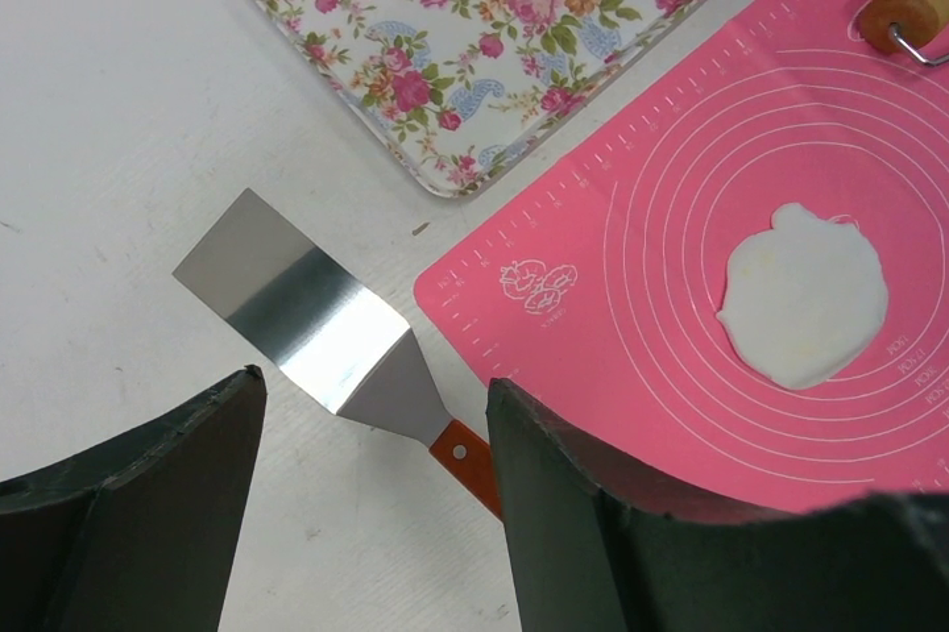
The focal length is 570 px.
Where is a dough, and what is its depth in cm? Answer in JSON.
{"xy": [804, 306], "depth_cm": 33.6}
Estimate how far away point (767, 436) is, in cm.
33.5
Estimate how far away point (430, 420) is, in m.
0.302
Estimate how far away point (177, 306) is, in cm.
34.8
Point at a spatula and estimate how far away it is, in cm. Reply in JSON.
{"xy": [307, 315], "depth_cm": 34.6}
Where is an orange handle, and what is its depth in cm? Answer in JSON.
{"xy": [459, 450], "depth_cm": 28.7}
